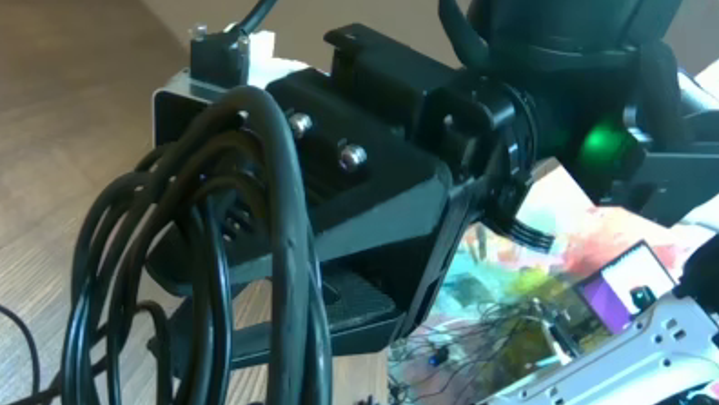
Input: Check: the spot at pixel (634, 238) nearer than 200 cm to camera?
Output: no
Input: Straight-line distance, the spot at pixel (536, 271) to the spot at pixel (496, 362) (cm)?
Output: 45.7 cm
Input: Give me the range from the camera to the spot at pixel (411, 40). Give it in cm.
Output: 91.4 cm
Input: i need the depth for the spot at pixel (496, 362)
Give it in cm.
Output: 268.7 cm
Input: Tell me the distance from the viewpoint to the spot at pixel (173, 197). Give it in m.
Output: 0.121 m
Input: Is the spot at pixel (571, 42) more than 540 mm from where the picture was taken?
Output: no
